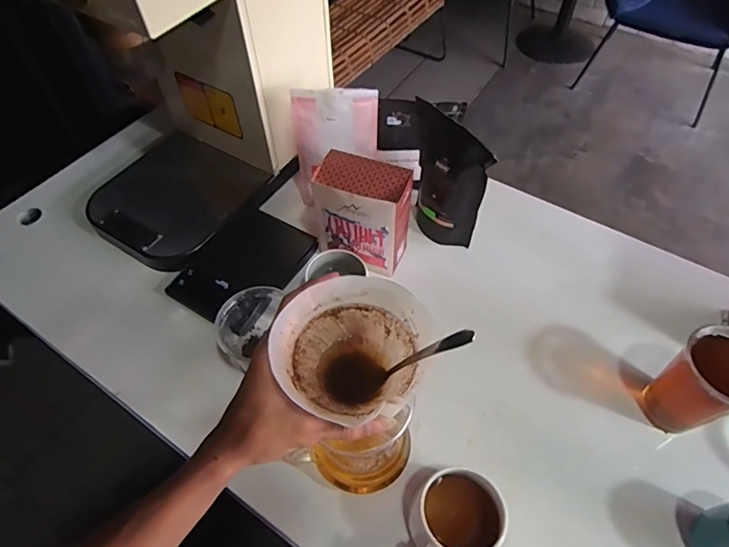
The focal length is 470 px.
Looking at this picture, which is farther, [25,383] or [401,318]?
[25,383]

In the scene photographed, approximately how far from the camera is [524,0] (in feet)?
7.790

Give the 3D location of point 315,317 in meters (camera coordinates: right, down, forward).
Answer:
(-0.039, 0.035, 0.371)

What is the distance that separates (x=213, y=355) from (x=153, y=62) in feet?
1.210

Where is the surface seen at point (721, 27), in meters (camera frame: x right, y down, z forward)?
(1.349, -0.928, 1.766)

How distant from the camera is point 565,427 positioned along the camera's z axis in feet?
1.783

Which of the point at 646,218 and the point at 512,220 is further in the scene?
the point at 646,218

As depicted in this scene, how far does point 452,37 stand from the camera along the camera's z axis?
7.574ft

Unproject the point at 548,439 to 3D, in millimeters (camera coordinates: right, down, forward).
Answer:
(212, 191, 538)

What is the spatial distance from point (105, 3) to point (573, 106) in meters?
2.112

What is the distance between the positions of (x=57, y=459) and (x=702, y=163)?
255.0 centimetres

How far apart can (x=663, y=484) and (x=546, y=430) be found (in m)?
0.125

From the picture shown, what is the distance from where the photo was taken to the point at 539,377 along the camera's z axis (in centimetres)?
58.2

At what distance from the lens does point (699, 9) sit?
1.824 metres

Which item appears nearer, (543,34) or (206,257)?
(206,257)

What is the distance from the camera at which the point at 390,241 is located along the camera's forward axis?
0.599 metres

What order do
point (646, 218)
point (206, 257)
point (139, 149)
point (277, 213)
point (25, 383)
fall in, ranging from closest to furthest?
point (206, 257)
point (277, 213)
point (139, 149)
point (25, 383)
point (646, 218)

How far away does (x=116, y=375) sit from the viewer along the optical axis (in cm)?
57.7

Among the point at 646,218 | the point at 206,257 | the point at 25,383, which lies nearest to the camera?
the point at 206,257

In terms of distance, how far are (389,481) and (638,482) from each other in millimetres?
269

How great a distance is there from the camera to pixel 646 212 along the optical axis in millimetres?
1836

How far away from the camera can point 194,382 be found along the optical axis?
584 millimetres

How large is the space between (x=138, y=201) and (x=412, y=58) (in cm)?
182.3
